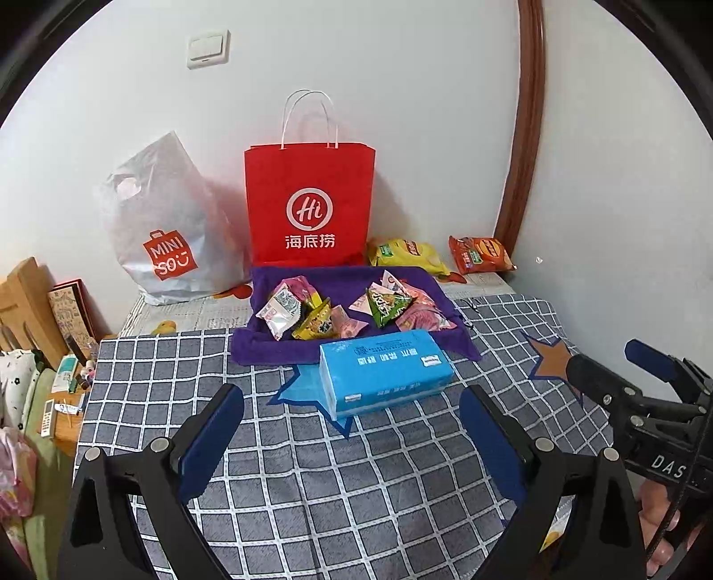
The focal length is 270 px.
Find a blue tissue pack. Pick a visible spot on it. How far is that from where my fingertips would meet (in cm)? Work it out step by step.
Where the fingertips would meet: at (351, 381), depth ~ 13.1 cm
Blue tissue pack: at (384, 369), depth ~ 31.9 cm
Ahead = object depth - fingertip depth = 31.9 - 13.1 = 18.8 cm
Right of the fingertips ~ 3.9 cm
Down from the fingertips ~ 3.6 cm
Straight-line distance = sqrt(ahead**2 + right**2 + down**2) = sqrt(18.8**2 + 3.9**2 + 3.6**2) = 19.5 cm
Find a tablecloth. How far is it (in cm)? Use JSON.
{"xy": [356, 490], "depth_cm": 24.6}
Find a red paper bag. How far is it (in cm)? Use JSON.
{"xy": [310, 205], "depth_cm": 46.7}
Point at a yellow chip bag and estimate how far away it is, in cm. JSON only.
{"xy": [410, 254], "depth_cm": 60.4}
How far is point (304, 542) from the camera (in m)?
0.196
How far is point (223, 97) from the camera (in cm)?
38.2
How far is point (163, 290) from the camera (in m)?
0.444
